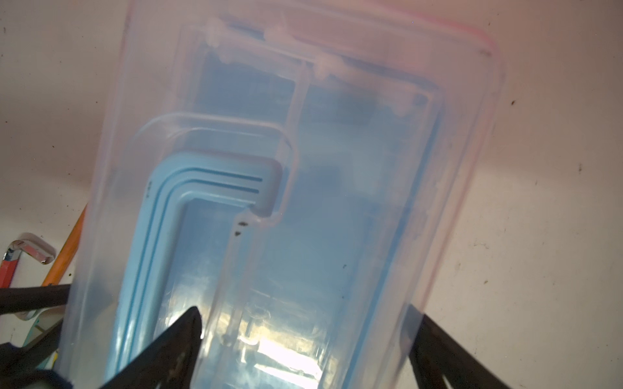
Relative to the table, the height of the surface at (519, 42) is 0 millimetres.
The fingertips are 112 millimetres off the table.
